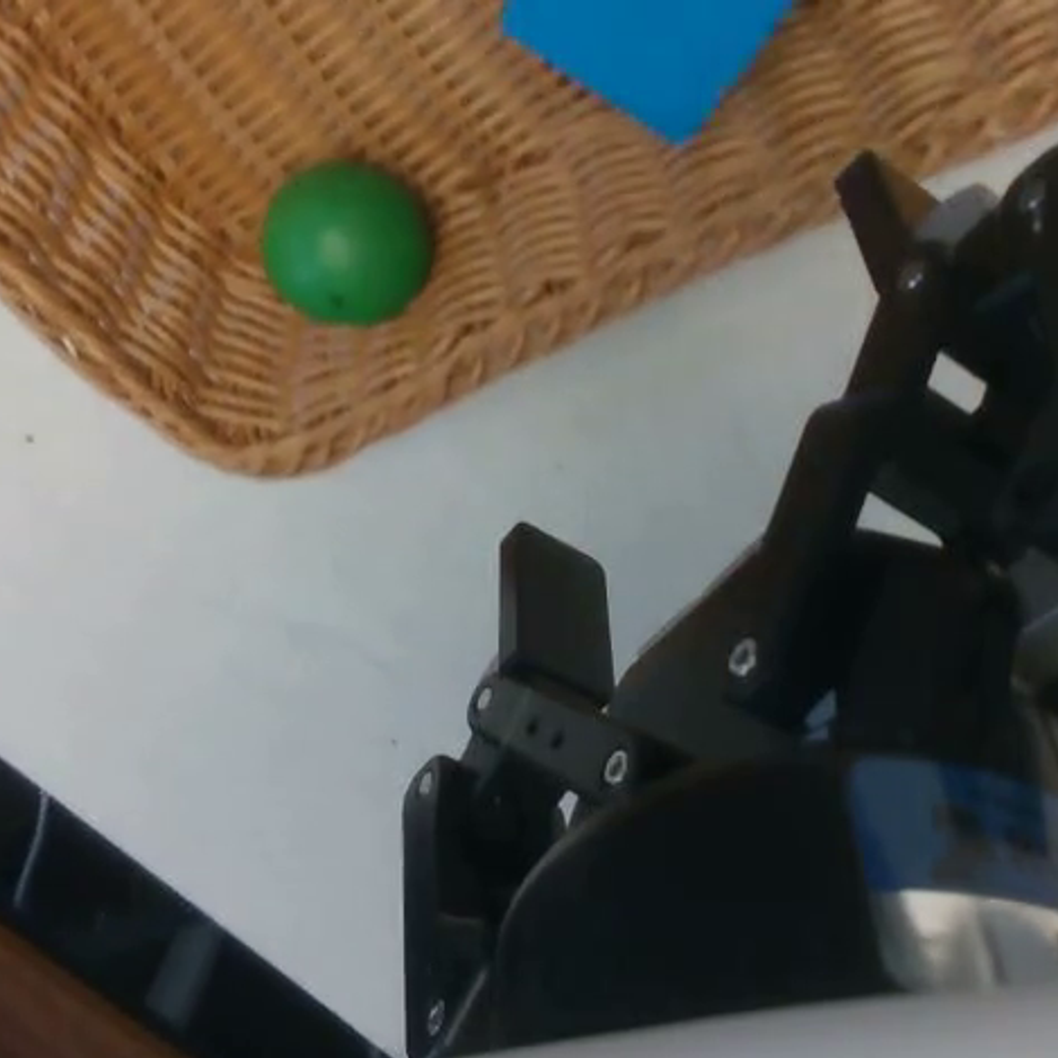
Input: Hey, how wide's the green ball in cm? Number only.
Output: 4.5
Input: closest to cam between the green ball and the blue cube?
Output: blue cube
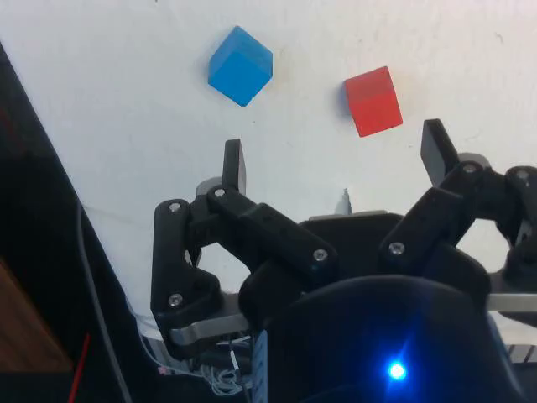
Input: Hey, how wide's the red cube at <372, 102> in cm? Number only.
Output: 5.0
